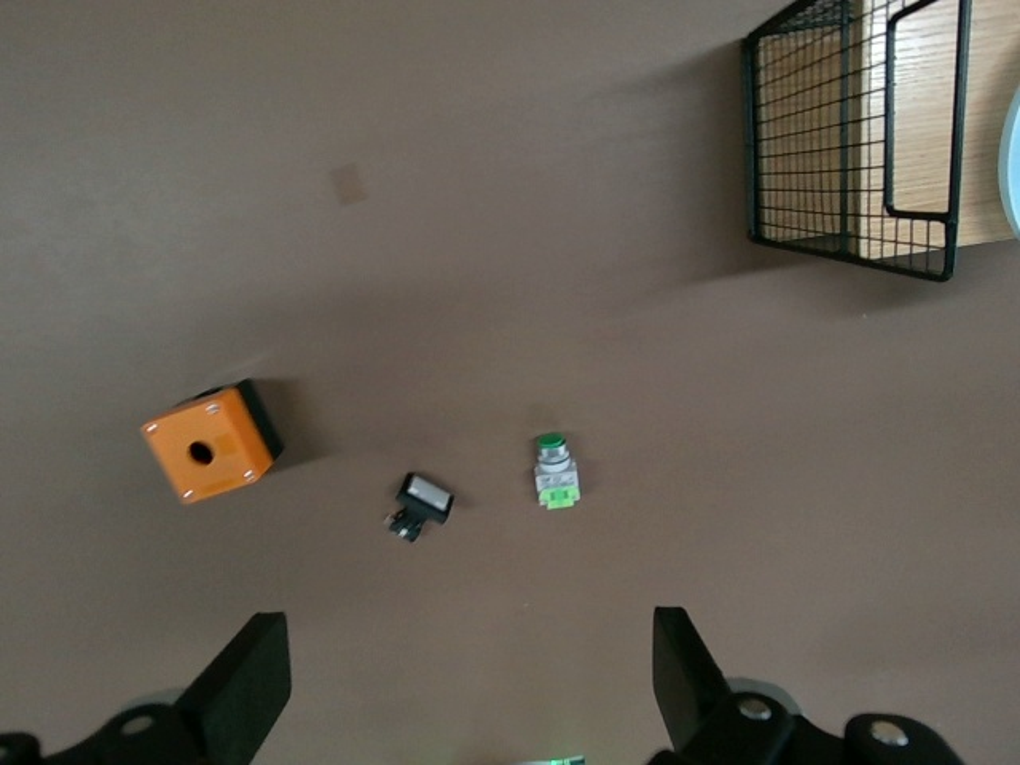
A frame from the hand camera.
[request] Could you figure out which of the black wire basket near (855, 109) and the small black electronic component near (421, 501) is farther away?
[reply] small black electronic component
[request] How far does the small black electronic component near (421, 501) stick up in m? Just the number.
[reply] 0.033
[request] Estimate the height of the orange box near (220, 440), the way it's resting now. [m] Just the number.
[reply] 0.066
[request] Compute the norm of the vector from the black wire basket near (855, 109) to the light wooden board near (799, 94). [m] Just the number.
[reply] 0.088
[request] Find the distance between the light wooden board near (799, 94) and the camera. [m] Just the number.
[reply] 0.430
